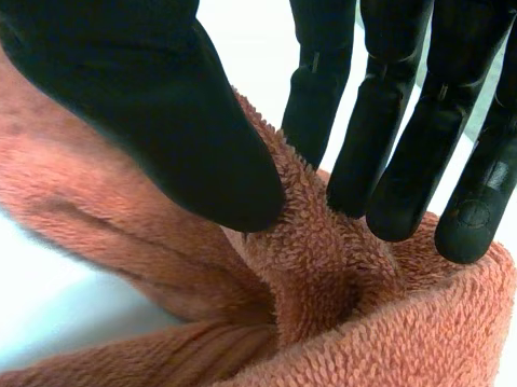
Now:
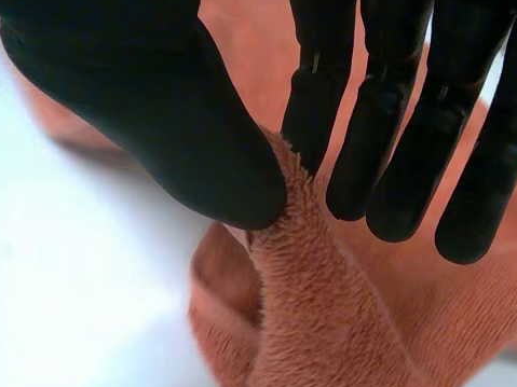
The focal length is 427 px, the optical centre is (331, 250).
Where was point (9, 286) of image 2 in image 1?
out of view
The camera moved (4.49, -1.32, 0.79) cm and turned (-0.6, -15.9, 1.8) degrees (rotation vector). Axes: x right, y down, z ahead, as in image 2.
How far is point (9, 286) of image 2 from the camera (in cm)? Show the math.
In image 1: out of view, so can't triangulate
Depth ≈ 16.1 cm
